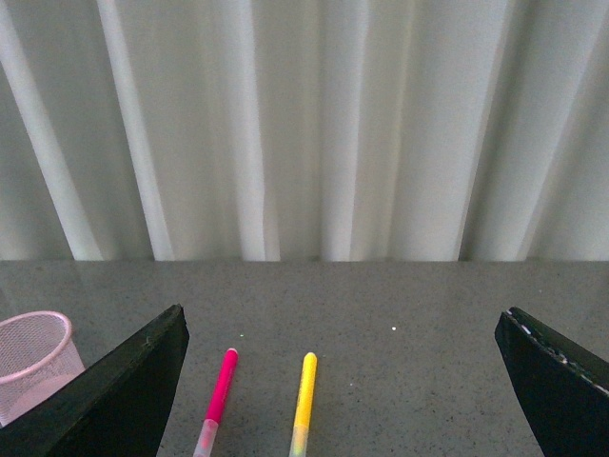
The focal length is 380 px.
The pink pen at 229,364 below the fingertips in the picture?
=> Yes.
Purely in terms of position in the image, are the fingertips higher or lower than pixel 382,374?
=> Higher.
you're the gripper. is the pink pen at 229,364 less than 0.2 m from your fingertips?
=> No.
